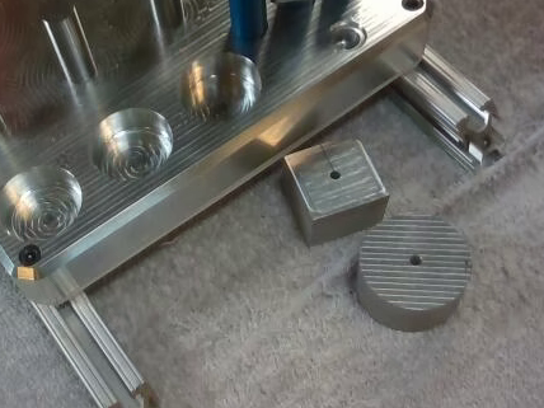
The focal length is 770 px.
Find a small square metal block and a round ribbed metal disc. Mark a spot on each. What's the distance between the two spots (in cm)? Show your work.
Small square metal block: at (338, 195), depth: about 37.5 cm
Round ribbed metal disc: at (414, 258), depth: about 35.6 cm
Offset across the image: about 4.4 cm
Depth offset = 37.5 - 35.6 = 1.9 cm
Total distance = sqrt(offset across the image^2 + depth offset^2) = sqrt(4.4^2 + 1.9^2) = 4.8 cm
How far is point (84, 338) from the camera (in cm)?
36.8
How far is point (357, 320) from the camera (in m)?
0.375
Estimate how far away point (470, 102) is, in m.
0.395
